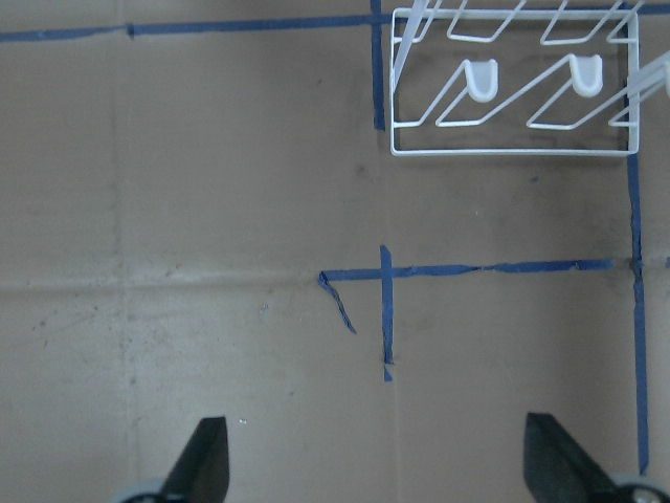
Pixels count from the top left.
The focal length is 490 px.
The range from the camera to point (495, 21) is 46 cm.
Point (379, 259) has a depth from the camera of 46 cm.
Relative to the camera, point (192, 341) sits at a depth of 46 cm.
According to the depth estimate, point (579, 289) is 46 cm from the camera.
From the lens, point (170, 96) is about 46 cm away.
